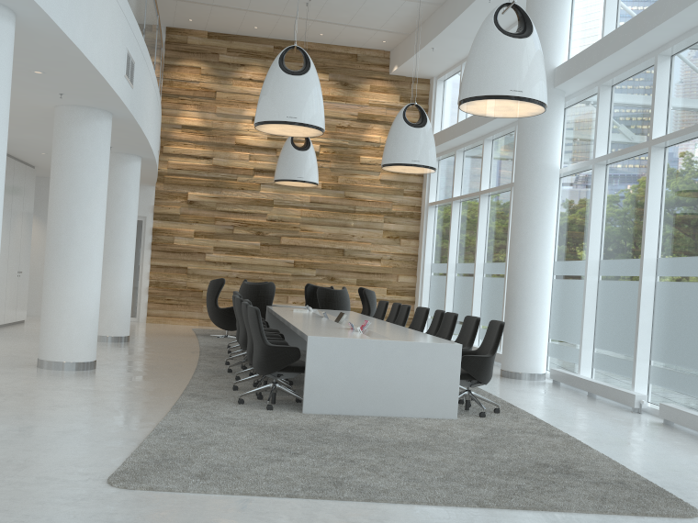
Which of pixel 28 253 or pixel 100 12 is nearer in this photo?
pixel 100 12

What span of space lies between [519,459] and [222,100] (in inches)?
561

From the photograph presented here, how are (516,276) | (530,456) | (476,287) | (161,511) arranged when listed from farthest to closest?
(476,287), (516,276), (530,456), (161,511)

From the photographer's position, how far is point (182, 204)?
1861 cm

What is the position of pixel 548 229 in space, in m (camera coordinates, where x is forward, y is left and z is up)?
(11.92, -2.93, 0.46)

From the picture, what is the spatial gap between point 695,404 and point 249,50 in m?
13.5

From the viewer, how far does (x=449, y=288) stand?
17.4 m

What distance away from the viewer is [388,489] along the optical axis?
16.4ft

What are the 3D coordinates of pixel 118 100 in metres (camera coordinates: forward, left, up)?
(9.13, 2.55, 1.78)

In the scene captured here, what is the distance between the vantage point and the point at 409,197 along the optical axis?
19217 mm

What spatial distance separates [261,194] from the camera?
18.8 meters

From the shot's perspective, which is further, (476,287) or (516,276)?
(476,287)

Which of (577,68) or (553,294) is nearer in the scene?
(577,68)

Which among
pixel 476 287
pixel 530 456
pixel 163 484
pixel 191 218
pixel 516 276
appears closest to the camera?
pixel 163 484

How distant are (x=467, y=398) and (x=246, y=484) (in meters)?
3.91

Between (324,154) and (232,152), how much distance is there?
2106 millimetres

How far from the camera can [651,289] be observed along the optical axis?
9.64 metres

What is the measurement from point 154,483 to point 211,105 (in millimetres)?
14852

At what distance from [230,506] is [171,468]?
85cm

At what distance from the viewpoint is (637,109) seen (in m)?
10.5

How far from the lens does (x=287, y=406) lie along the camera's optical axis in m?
7.88

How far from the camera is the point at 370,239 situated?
62.7 ft

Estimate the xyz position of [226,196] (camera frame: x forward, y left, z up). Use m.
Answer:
(18.69, 2.80, 1.47)
